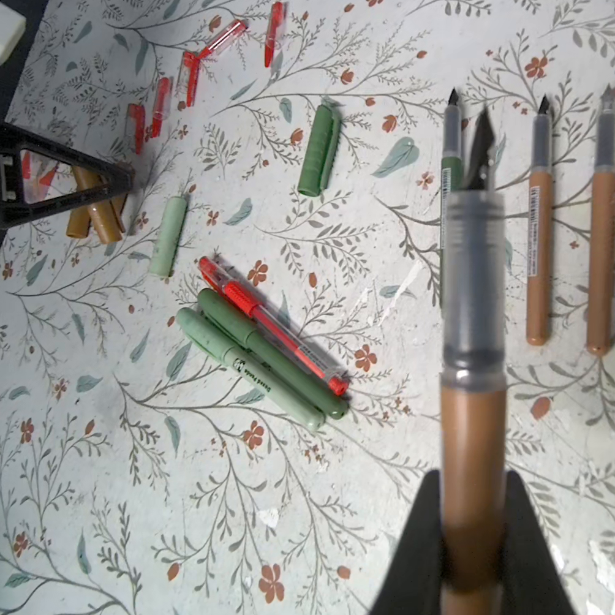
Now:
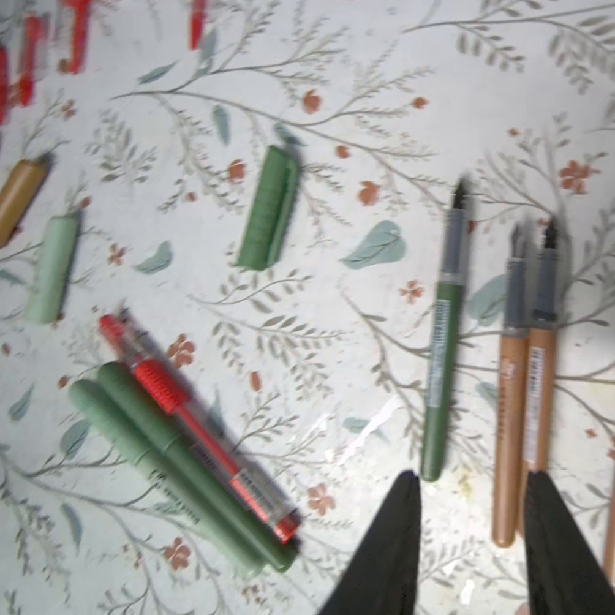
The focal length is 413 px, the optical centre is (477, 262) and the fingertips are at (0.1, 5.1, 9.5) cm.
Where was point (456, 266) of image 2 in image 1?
[455, 146]
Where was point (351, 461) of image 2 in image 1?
[387, 320]
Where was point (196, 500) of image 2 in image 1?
[268, 374]
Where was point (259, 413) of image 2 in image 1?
[316, 303]
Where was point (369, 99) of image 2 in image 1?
[386, 62]
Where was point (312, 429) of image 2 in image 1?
[356, 304]
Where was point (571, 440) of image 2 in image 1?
[560, 255]
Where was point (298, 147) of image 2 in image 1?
[339, 107]
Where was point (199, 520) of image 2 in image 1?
[270, 389]
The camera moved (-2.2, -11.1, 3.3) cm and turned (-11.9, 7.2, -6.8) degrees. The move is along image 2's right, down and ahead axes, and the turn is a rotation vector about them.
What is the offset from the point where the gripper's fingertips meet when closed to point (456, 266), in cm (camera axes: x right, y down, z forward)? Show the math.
Match in image 1: (455, 146)
Lens distortion: small
With the camera's turn undone = (455, 146) rotated by (11.9, -7.2, 6.8) degrees = (419, 39)
Disparity in y = 39 - 266 = -227 px
Pixels from centre = 39 - 262 = -223 px
Depth = (focal length × move down - pixels from centre × move ahead) / disparity = (413 × (-11.1) - (-223) × 3.3) / (-227) = (-4584.3 - (-735.9)) / (-227) = -3848.4 / (-227) = 17.0 cm
Right of the camera = (x - centre x) × depth / focal length = (456 - 477) × 17.0 / 413 = -0.9 cm
Down from the camera = (y - centre y) × depth / focal length = (266 - 262) × 17.0 / 413 = 0.2 cm
Offset = (right, down, depth) - fingertips = (-0.9, 0.2, 17.0) - (0.1, 5.1, 9.5) = (-1.0, -4.9, 7.5) cm
Would the fingertips close on that exact spot? no
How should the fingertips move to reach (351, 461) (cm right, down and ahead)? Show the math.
Match in image 1: (387, 320)
Lens distortion: small
With the camera's turn undone = (387, 320) rotated by (11.9, -7.2, 6.8) degrees = (330, 220)
Disparity in y = 220 - 461 = -241 px
Pixels from centre = 220 - 262 = -42 px
Depth = (focal length × move down - pixels from centre × move ahead) / disparity = (413 × (-11.1) - (-42) × 3.3) / (-241) = (-4584.3 - (-138.6)) / (-241) = -4445.7 / (-241) = 18.4 cm
Right of the camera ≈ -5.6 cm
Down from the camera ≈ 8.3 cm
Offset = (right, down, depth) - fingertips = (-5.6, 8.3, 18.4) - (0.1, 5.1, 9.5) = (-5.7, 3.2, 8.9) cm
Would the fingertips close on that exact spot? no
